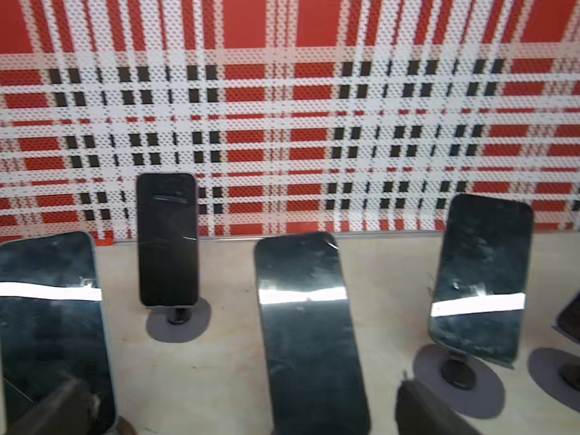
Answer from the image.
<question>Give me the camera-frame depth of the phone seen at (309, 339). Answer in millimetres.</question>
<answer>258 mm from the camera.</answer>
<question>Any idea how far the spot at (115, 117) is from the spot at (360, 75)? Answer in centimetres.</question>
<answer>That's roughly 42 cm.</answer>
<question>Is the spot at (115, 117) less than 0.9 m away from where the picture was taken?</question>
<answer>yes</answer>
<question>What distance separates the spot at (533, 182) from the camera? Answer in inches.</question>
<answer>Roughly 28 in from the viewpoint.</answer>
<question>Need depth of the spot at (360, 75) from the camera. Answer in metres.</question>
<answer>Estimated at 0.57 m.</answer>
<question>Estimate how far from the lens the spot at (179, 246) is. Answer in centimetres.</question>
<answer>I'd say 36 cm.</answer>
